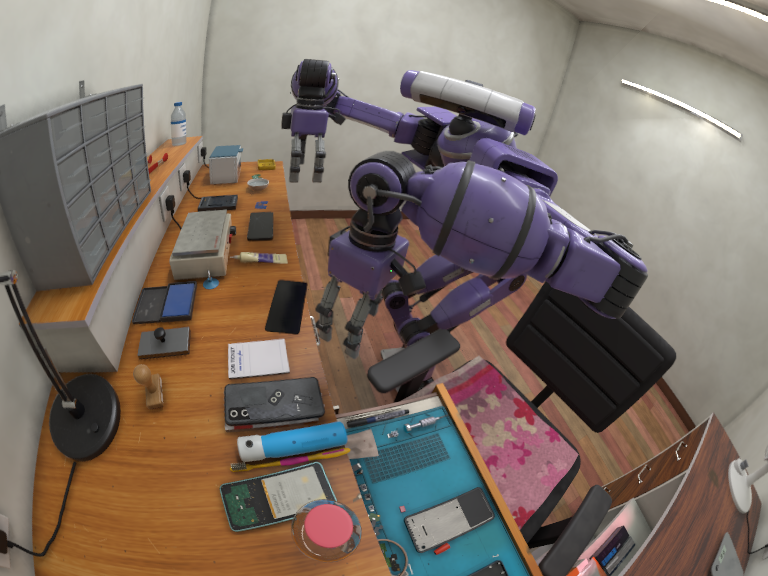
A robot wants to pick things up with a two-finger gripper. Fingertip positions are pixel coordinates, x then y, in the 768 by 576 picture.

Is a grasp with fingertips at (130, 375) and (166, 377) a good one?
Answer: Yes

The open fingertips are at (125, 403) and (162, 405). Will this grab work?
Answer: No

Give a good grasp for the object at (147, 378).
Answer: [[129, 381], [165, 382]]

